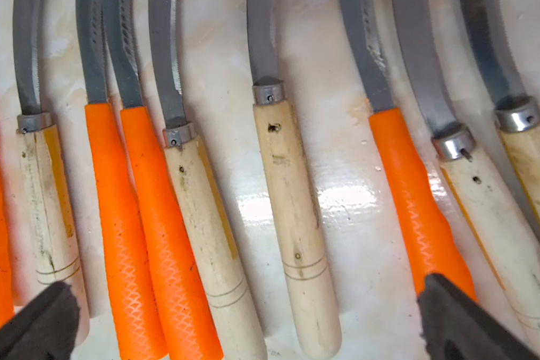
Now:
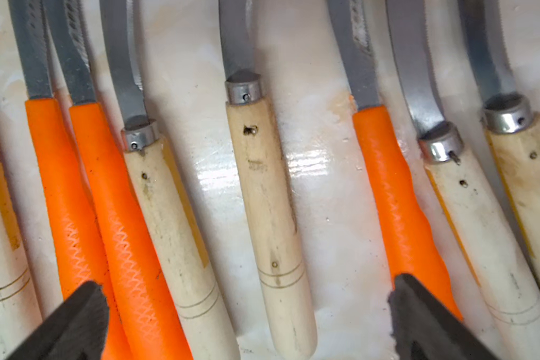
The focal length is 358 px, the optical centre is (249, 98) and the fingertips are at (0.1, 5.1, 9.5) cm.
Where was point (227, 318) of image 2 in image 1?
[254, 313]
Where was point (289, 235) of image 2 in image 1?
[311, 228]
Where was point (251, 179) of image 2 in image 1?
[275, 173]
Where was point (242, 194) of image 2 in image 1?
[267, 189]
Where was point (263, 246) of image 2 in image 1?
[287, 238]
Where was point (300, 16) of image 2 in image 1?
[318, 28]
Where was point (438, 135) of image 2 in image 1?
[450, 134]
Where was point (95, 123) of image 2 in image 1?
[141, 123]
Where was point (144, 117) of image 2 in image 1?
[182, 118]
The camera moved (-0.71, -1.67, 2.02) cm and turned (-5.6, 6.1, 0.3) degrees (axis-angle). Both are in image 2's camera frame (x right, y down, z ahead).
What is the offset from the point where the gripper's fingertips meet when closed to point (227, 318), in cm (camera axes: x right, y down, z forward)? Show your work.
Same point in image 1: (254, 313)
Lens distortion: small
Corrected for the turn = (254, 313) rotated by (5.6, -6.1, -0.3) degrees = (217, 269)
Shift in y = 269 - 318 = -49 px
Pixels from centre = 269 - 98 = 171 px
Depth = (focal length * move down - pixels from centre * move ahead) / shift = (358 * (-1.67) - 171 * 2.02) / (-49) = (-597.86 - 345.42) / (-49) = -943.28 / (-49) = 19.3 cm
Right of the camera ~ -1.2 cm
Down from the camera ~ 11.2 cm
From the fingertips = (right, down, depth) - fingertips = (-1.2, 11.2, 19.3) - (0.1, 5.1, 9.5) = (-1.3, 6.1, 9.8) cm
Between the fingers? no
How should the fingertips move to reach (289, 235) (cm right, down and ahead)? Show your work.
Same point in image 1: (311, 228)
Lens distortion: small
Corrected for the turn = (311, 228) rotated by (5.6, -6.1, -0.3) degrees = (272, 188)
Shift in y = 188 - 235 = -47 px
Pixels from centre = 188 - 98 = 90 px
Depth = (focal length * move down - pixels from centre * move ahead) / shift = (358 * (-1.67) - 90 * 2.02) / (-47) = (-597.86 - 181.8) / (-47) = -779.66 / (-47) = 16.6 cm
Right of the camera ~ 1.9 cm
Down from the camera ~ 5.9 cm
From the fingertips = (right, down, depth) - fingertips = (1.9, 5.9, 16.6) - (0.1, 5.1, 9.5) = (1.8, 0.8, 7.1) cm
Between the fingers? no
